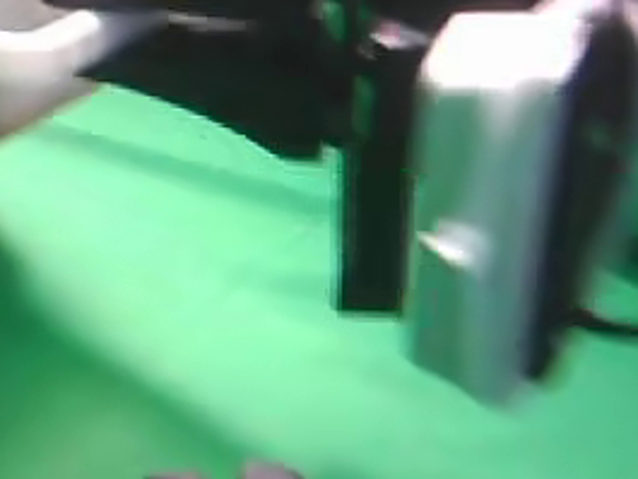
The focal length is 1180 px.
What is the true 3D distance from pixel (121, 270) to pixel (256, 400) (centimetres)? Roughly is fine. Say it as you would aloud.
Eleven centimetres
Of the two, pixel (278, 237) and pixel (256, 400), which one is farther back?
Pixel (278, 237)
Depth-wise, which is further back, pixel (196, 229) or pixel (369, 472)?
Pixel (196, 229)
Find the distance between pixel (121, 270) and the camera. (in centimetres) Roughly is fine. Say it as you would aloud.
Sixty-one centimetres
In terms of depth, which comes first from the camera: pixel (321, 217) or pixel (285, 350)?
Pixel (285, 350)
